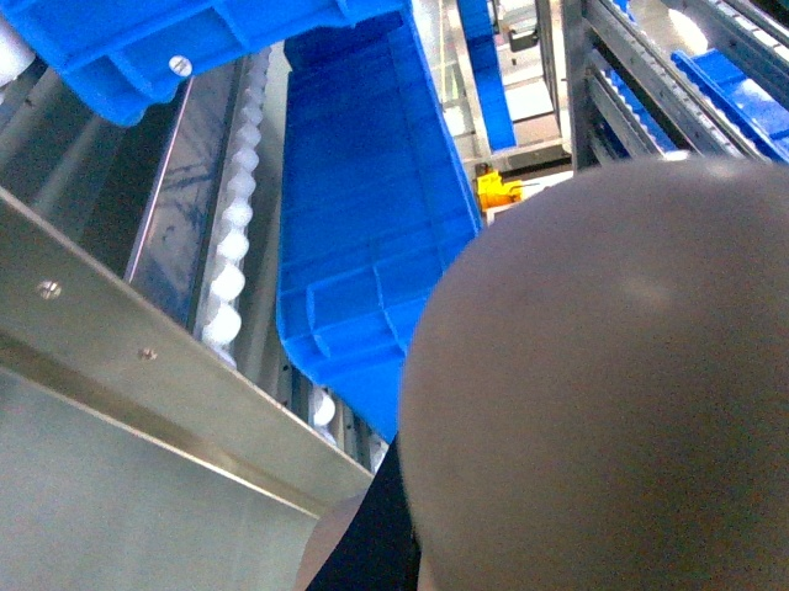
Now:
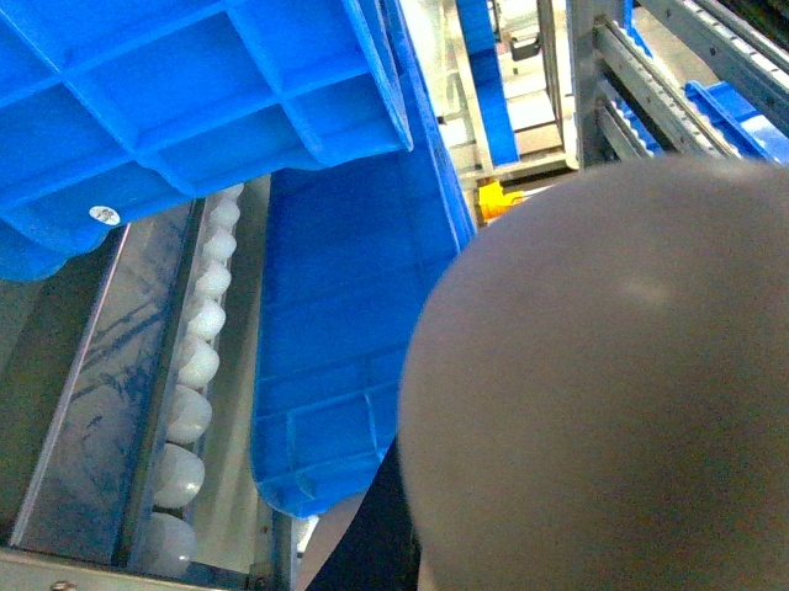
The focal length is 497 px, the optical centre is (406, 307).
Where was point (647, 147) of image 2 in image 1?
[634, 111]
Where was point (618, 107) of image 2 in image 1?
[607, 75]
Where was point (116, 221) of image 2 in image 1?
[188, 71]
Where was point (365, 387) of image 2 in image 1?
[374, 261]
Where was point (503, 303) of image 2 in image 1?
moved
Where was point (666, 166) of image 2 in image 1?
on the gripper
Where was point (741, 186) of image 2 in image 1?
on the gripper
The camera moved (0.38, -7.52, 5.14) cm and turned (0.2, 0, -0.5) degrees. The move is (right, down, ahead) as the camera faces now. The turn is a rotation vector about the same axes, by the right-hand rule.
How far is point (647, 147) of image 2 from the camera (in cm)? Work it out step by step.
In image 1: (634, 111)
Lens distortion: small
With the camera's turn undone = (634, 111) rotated by (-0.2, 0, 0.5) degrees = (635, 115)
Parallax in y = 115 − 147 = -32 px
Pixels from centre = 115 − 307 = -192 px
Depth = (focal length × move down − pixels from centre × move ahead) / parallax = (497 × (-7.52) − (-192) × 5.14) / (-32) = (-3737.44 − (-986.88)) / (-32) = -2750.56 / (-32) = 86.0 cm
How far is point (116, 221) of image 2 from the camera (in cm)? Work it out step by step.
In image 1: (188, 71)
Lens distortion: small
With the camera's turn undone = (188, 71) rotated by (-0.2, 0, 0.5) degrees = (190, 71)
Parallax in y = 71 − 221 = -150 px
Pixels from centre = 71 − 307 = -236 px
Depth = (focal length × move down − pixels from centre × move ahead) / parallax = (497 × (-7.52) − (-236) × 5.14) / (-150) = (-3737.44 − (-1213.04)) / (-150) = -2524.4 / (-150) = 16.8 cm
